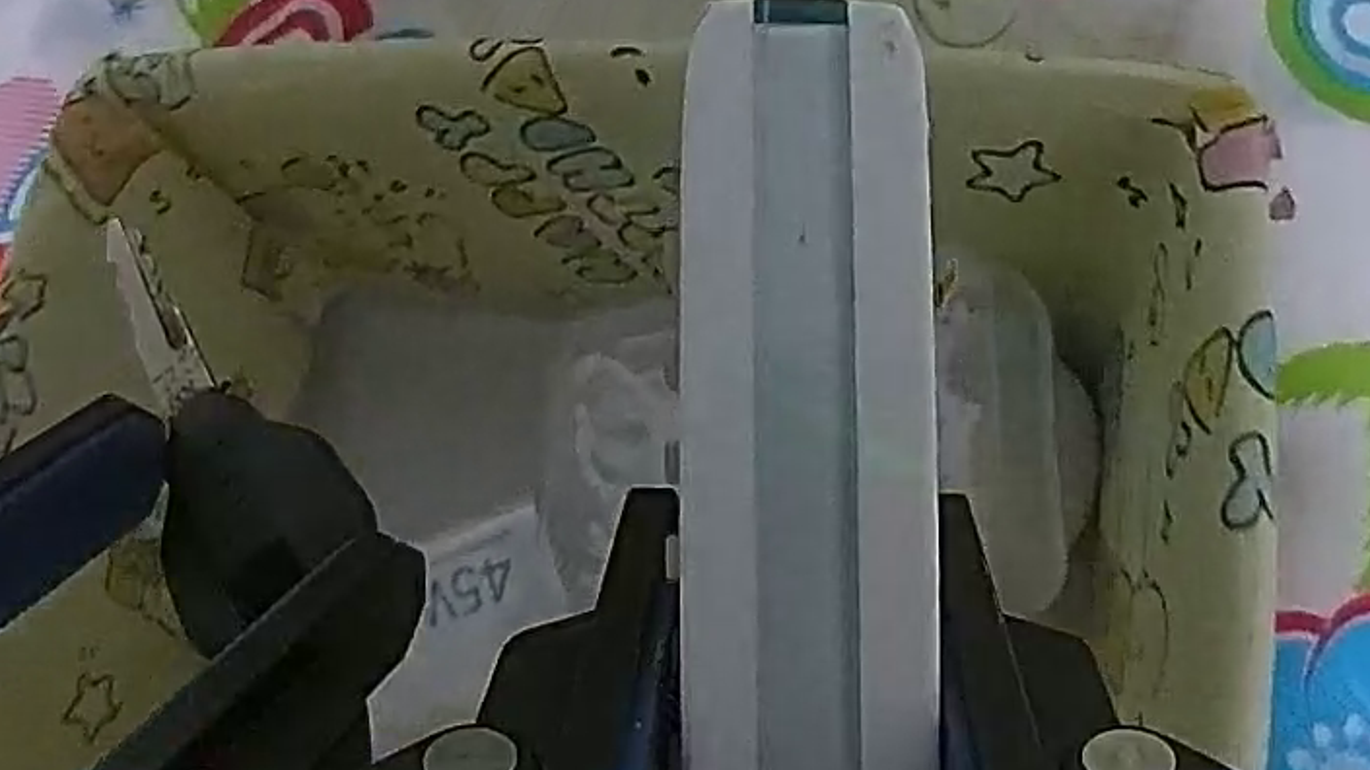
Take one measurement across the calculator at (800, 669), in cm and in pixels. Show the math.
True size ≈ 2.0 cm
Endpoints: (681, 670), (939, 669)
Size in the image = √((939 − 681)² + (670 − 669)²) = 258 px
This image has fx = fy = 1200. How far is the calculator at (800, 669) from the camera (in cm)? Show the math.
Depth = focal length × true size / size in the image = 1200 × 2.0 / 258 = 9.3 cm
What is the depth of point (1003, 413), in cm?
18.4
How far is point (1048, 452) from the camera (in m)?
0.185
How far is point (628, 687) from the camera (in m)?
0.087
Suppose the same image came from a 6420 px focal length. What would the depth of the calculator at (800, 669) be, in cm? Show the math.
Depth = focal length × true size / size in the image = 6420 × 2.0 / 258 = 49.8 cm
